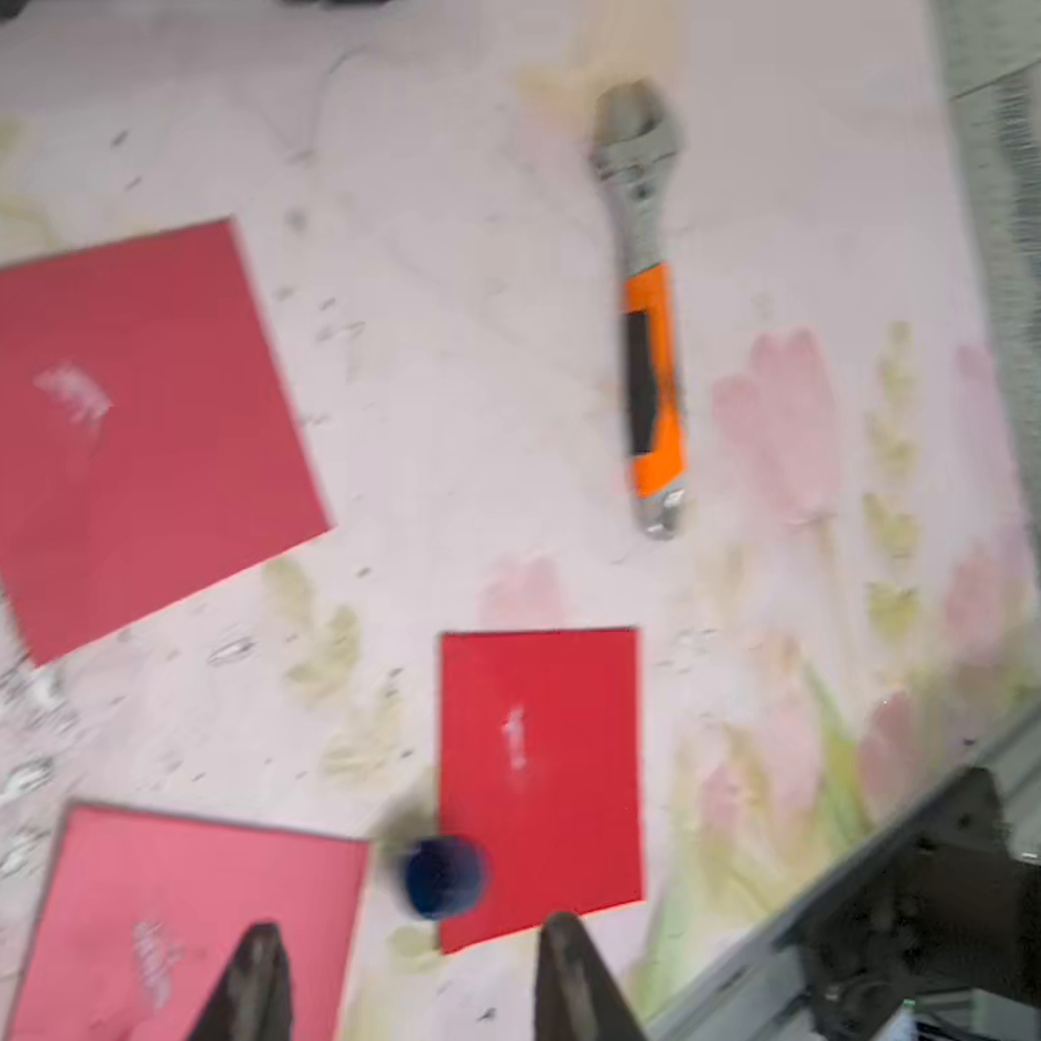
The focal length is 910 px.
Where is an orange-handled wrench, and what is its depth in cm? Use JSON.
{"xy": [633, 126], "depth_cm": 42.5}
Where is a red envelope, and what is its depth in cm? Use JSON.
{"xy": [97, 361], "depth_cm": 28.8}
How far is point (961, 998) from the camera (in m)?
0.501
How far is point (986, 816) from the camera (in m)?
0.539
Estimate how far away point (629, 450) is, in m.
0.416
